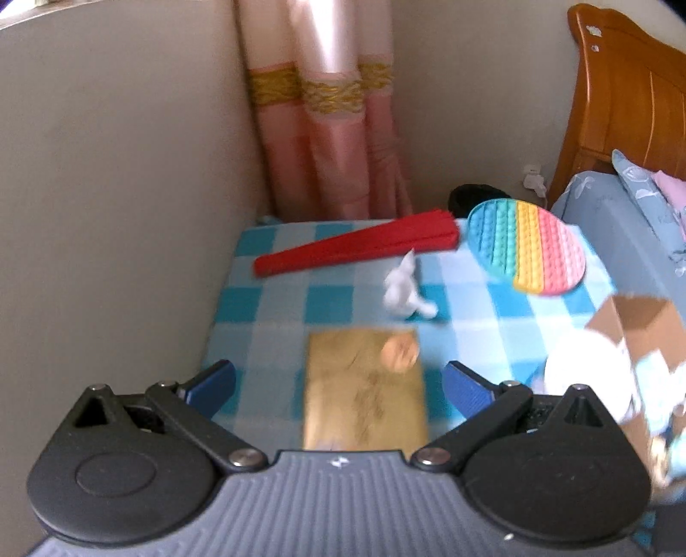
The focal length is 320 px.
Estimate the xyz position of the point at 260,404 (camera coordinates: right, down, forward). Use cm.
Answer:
(-7.9, 11.6, 29.6)

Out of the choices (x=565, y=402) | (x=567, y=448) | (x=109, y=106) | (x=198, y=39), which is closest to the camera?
(x=567, y=448)

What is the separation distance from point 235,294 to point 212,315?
42 millimetres

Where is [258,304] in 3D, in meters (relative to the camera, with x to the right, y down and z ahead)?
(-0.100, 0.021, 0.381)

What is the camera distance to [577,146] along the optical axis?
2.527 ft

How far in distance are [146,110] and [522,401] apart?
0.323 metres

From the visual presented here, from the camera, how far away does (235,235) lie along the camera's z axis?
0.445m

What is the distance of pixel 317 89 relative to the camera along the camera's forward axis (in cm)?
38.0

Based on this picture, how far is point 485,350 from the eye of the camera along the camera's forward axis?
316mm

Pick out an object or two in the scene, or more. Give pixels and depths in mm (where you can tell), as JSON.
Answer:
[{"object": "rainbow pop-it mat", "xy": [528, 249], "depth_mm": 398}, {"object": "red folded fan", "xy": [356, 249], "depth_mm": 411}, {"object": "blue checked table", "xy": [266, 309], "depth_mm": 375}, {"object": "cardboard box", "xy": [643, 343]}, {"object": "gold tissue pack", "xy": [365, 390], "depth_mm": 236}, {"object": "crumpled white tissue", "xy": [405, 291], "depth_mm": 334}]

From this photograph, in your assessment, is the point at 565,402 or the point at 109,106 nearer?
the point at 565,402

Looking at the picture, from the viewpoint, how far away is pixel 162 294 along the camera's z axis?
10.37 inches

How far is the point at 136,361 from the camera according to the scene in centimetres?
21.8

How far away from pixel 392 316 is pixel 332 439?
0.575ft

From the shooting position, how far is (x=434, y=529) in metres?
0.041

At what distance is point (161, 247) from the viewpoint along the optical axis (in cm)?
26.1

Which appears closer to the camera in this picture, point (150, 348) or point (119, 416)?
point (119, 416)

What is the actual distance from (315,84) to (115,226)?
329mm
